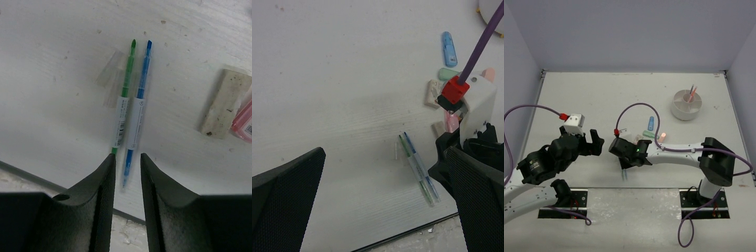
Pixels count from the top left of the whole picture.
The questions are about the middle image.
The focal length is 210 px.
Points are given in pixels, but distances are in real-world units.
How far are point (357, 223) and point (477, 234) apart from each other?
28.2cm

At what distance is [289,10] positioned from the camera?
16.06 inches

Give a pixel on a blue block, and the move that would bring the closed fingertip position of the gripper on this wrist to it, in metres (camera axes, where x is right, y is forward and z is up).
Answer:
[449, 48], offset (0.153, 0.292, 0.197)

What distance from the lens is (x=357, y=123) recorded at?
0.381 metres

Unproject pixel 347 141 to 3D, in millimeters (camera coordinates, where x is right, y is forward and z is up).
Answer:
(-54, 370, -27)

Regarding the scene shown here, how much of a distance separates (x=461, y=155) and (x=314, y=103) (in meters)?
0.309

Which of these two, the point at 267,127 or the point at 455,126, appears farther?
the point at 455,126

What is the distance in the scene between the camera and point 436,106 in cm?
40.6

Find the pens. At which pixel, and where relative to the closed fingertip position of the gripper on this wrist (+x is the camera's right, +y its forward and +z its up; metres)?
(418, 168), offset (0.073, 0.231, -0.054)

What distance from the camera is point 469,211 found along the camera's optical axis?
105 mm

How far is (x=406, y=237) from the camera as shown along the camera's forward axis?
343 mm

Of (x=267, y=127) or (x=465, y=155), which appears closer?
(x=465, y=155)

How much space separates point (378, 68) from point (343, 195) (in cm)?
24.7

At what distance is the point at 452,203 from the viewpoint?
37.5 cm

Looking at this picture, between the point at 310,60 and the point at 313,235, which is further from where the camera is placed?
the point at 310,60

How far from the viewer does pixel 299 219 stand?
0.114 metres

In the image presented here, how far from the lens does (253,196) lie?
78 millimetres

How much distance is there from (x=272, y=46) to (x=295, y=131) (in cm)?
16.5

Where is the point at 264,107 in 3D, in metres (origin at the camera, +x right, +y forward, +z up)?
(-0.191, 0.360, 0.031)
